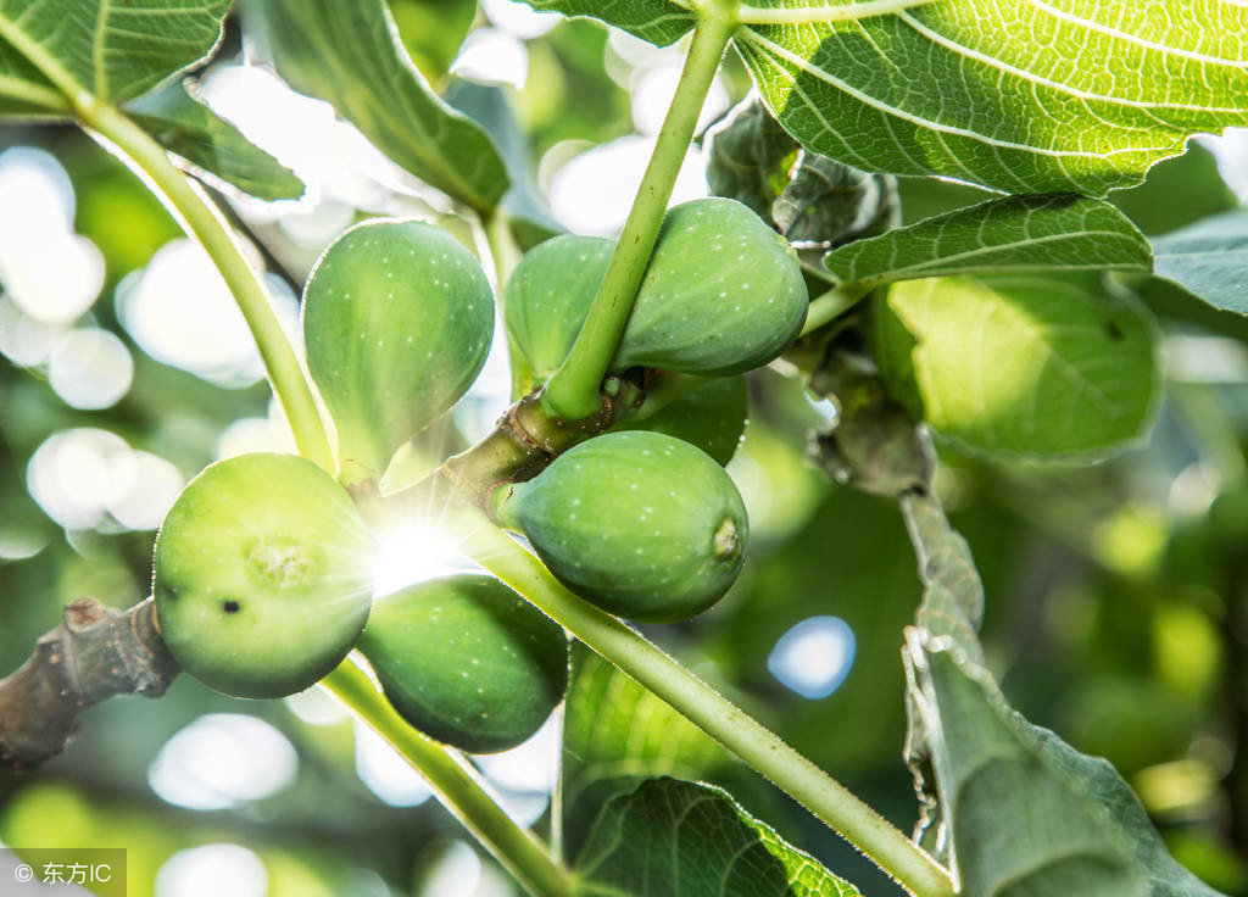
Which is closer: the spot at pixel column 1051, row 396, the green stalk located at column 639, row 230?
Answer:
green stalk located at column 639, row 230
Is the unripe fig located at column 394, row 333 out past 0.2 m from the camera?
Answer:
Yep.
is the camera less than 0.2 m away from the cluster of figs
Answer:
Nope.
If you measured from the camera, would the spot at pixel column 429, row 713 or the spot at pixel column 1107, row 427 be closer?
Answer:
spot at pixel column 429, row 713
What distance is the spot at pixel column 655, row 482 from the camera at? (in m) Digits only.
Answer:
0.311
